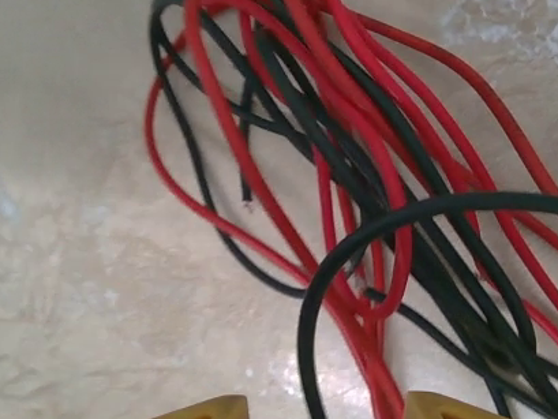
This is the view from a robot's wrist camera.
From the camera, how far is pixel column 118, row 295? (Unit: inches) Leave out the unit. 8.3
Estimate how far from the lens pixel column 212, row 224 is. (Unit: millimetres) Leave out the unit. 184
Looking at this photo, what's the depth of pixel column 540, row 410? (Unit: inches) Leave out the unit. 5.4
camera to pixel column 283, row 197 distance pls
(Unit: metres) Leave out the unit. 0.173
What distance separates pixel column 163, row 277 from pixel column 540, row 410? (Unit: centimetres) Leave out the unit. 13.2
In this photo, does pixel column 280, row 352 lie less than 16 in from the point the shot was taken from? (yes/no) yes
